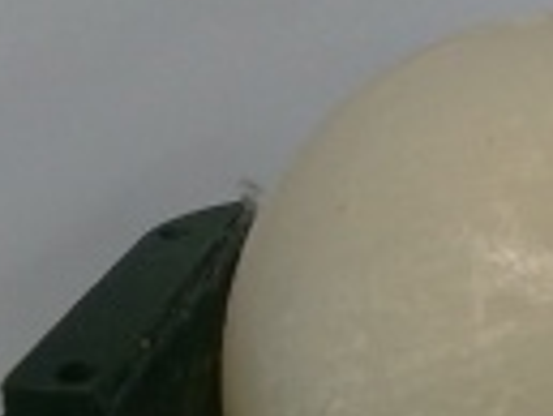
I'd like the distance from the camera to the surface at <349, 6>. Give it in metres. Roughly is fine. Number only.
0.19

Tell me the distance from the viewpoint to the surface at <109, 87>. Give it in metres. Roughly is fine. Number only.
0.19

Need depth of the surface at <225, 238> from the camera. Give it in metres. Roughly is fine. Number only.
0.09

How far into the scene is the surface at <375, 212>, counting from the camera? Give it in metres. Roughly is fine. Number only.
0.07

Estimate the distance from the camera to the surface at <87, 135>. Give it in metres. Roughly is fine. Number only.
0.19

The surface at <212, 173> vs the surface at <255, 272>: is the first one nearer the camera? (Y/N)
N

